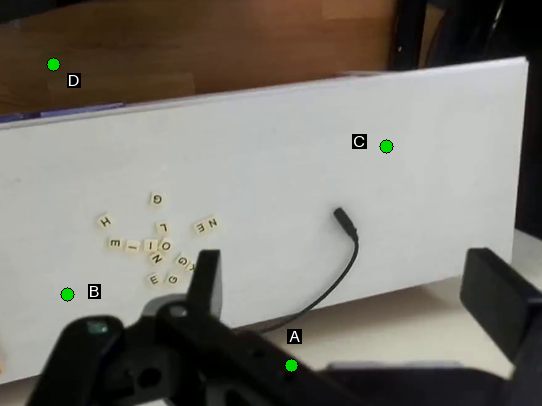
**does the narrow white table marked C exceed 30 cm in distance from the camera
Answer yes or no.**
Yes.

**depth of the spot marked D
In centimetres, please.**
From the viewpoint of this photo, the spot marked D is 118.0 cm away.

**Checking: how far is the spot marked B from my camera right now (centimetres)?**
Looking through the camera, the spot marked B is about 62.4 cm away.

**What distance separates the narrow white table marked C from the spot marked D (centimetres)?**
The distance from the narrow white table marked C to the spot marked D is 93.3 cm.

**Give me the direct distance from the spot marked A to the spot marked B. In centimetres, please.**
The spot marked A and the spot marked B are 61.5 cm apart.

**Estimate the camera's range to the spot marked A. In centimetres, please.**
The spot marked A is at a depth of 8.8 cm.

